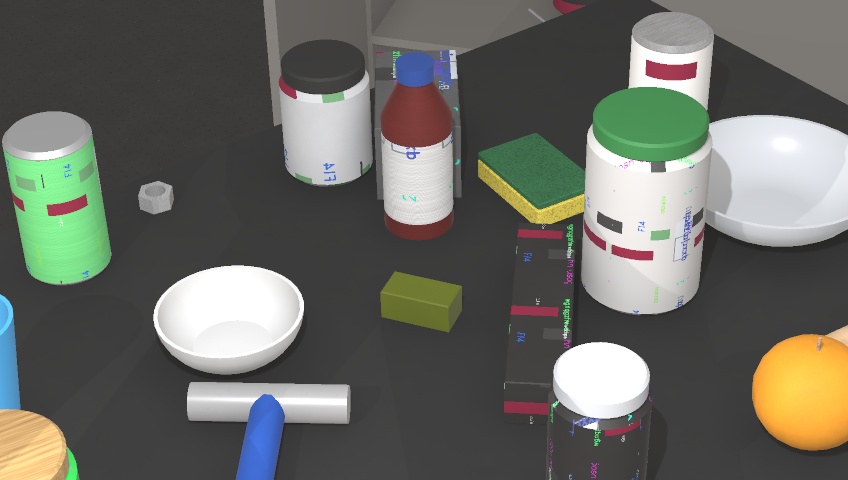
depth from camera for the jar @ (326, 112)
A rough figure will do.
53 in
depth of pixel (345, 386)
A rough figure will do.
45 in
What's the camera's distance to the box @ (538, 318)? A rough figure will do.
47 in
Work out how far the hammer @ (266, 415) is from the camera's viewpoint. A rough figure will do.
44 in
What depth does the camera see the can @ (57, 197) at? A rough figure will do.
49 in
